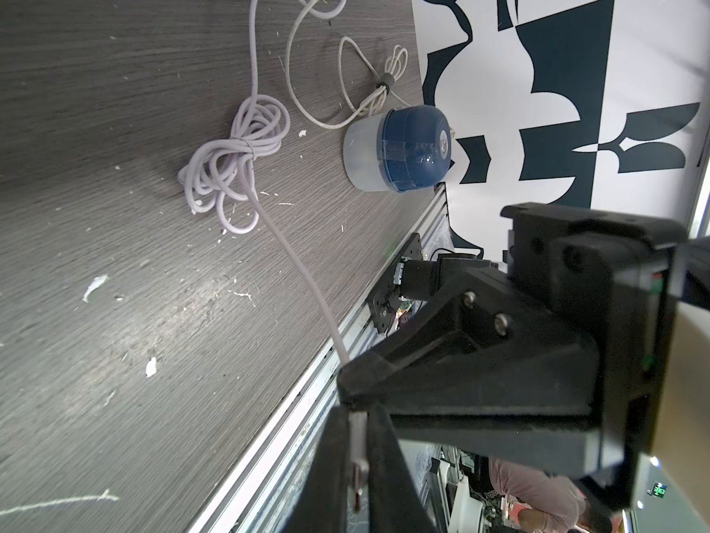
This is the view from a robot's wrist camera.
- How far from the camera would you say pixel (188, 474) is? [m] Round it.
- ~0.22 meters.
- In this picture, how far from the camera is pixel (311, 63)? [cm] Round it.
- ~30 centimeters.
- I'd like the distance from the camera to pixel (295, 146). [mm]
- ~292 millimeters.
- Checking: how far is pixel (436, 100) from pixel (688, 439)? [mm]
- ~661 millimeters.
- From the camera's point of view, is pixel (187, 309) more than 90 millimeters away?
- Yes.
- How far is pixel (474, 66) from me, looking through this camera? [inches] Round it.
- ~22 inches.
